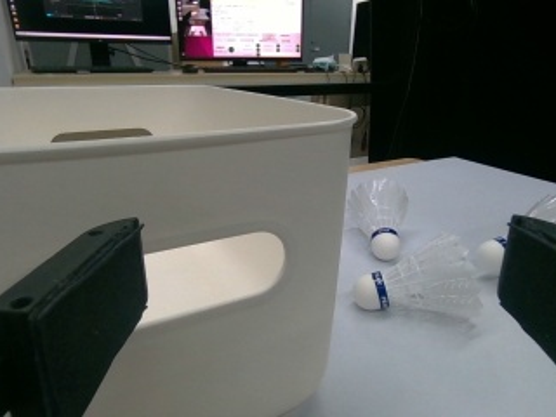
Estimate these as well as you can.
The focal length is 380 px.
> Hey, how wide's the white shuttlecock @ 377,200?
About 5.4 cm.
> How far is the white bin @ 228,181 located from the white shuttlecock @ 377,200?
About 26.6 cm.
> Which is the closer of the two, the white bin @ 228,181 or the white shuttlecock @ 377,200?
The white bin.
